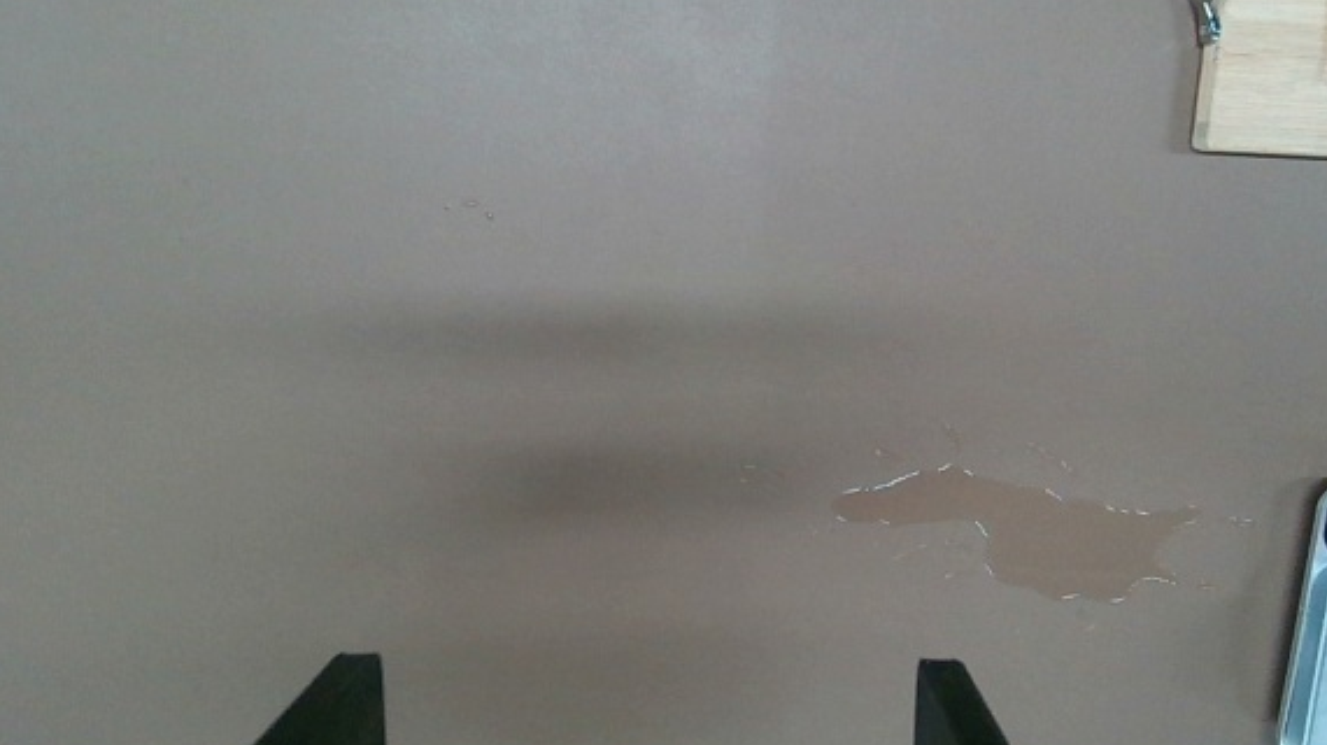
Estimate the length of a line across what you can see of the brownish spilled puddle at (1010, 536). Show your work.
Actual span ≈ 6.3 cm
Endpoints: (1002, 581), (1019, 487)
Span in the image = √((1019 - 1002)² + (581 - 487)²) = 96 px
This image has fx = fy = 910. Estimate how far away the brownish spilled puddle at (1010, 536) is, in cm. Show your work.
Depth = focal length · actual span / span in the image = 910 · 6.3 / 96 = 59.7 cm
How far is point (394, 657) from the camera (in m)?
0.551
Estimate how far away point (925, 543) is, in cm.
56.7
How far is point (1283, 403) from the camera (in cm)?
56.9
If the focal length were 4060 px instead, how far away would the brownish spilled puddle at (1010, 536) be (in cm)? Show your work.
Depth = focal length · actual span / span in the image = 4060 · 6.3 / 96 = 266.4 cm
